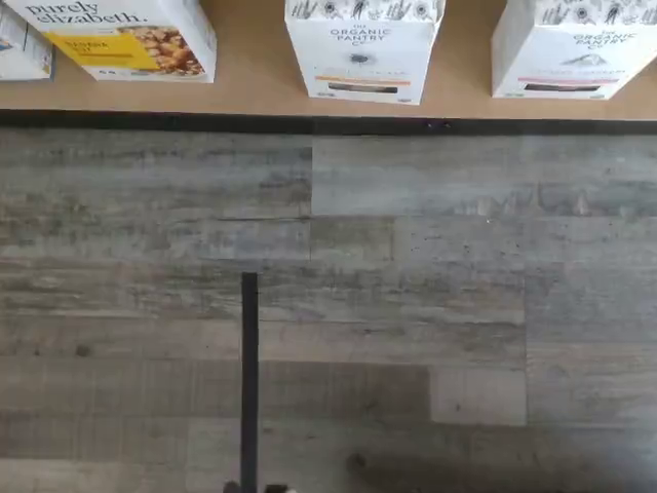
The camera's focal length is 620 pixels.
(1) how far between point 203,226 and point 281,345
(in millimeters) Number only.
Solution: 169
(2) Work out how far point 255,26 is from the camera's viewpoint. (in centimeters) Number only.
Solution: 68
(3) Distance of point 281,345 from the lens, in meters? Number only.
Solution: 0.72
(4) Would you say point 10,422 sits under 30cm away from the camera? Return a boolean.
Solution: false
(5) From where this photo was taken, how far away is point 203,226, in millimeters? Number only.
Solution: 738
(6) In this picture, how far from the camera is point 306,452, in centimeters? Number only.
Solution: 71
